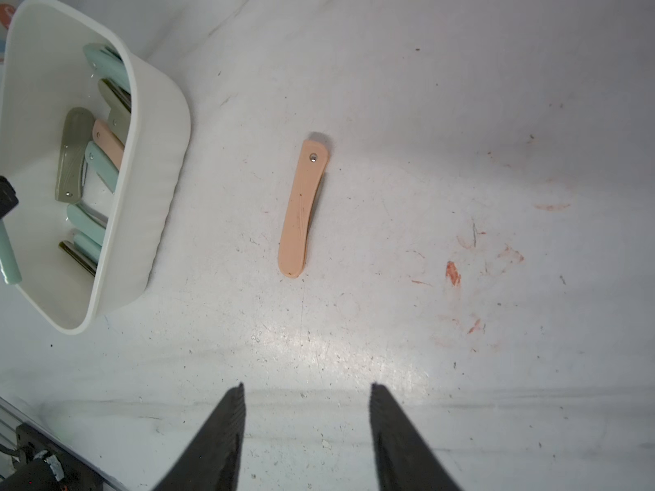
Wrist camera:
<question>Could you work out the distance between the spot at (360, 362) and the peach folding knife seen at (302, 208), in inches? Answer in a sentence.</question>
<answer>The segment joining the spot at (360, 362) and the peach folding knife seen at (302, 208) has a length of 4.8 inches.</answer>
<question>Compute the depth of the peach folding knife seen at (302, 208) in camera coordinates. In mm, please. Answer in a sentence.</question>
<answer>Measured from the camera, the peach folding knife seen at (302, 208) is 207 millimeters away.</answer>
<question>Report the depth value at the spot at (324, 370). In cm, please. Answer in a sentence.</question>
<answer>The spot at (324, 370) has a depth from the camera of 22.9 centimeters.</answer>
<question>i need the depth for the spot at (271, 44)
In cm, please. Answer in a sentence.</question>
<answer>Looking through the camera, the spot at (271, 44) is about 20.7 centimeters away.</answer>
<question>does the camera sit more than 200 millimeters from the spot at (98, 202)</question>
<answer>yes</answer>
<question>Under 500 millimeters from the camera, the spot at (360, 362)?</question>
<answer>yes</answer>
